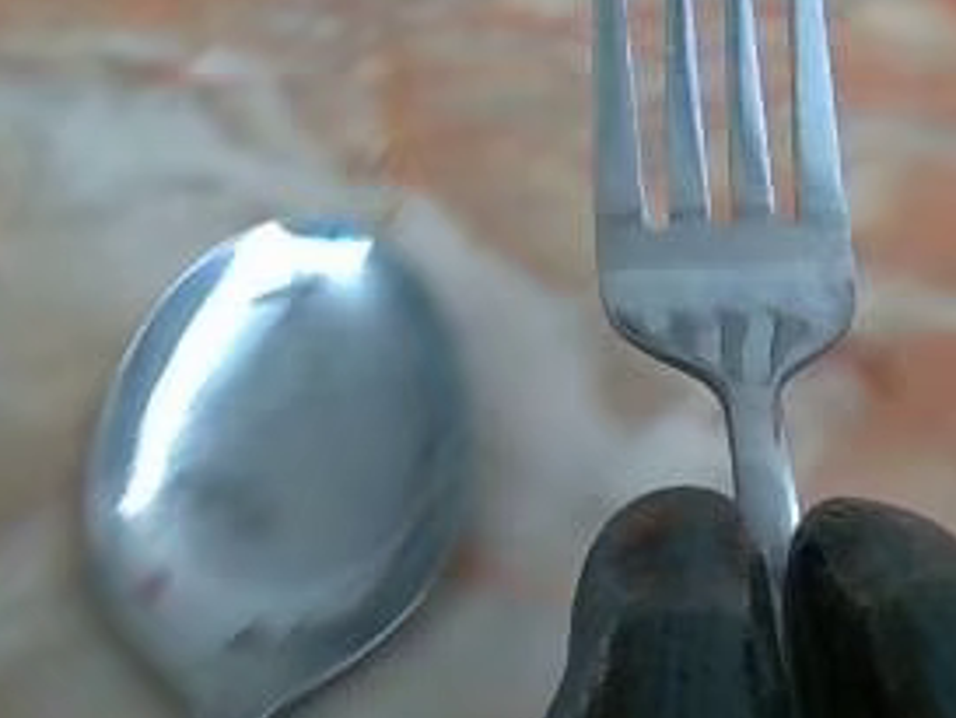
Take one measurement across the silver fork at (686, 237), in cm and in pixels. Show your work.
Real size ≈ 2.5 cm
Edge pixels: (596, 246), (847, 223)
Size in pixels = √((847 - 596)² + (246 - 223)²) = 252 px
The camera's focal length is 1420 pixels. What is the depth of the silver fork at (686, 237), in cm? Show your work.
Depth = focal length × real size / size in pixels = 1420 × 2.5 / 252 = 14.1 cm
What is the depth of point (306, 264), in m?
0.149
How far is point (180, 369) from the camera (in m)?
0.140
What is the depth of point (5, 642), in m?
0.141
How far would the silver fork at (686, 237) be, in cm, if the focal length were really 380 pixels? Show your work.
Depth = focal length × real size / size in pixels = 380 × 2.5 / 252 = 3.8 cm
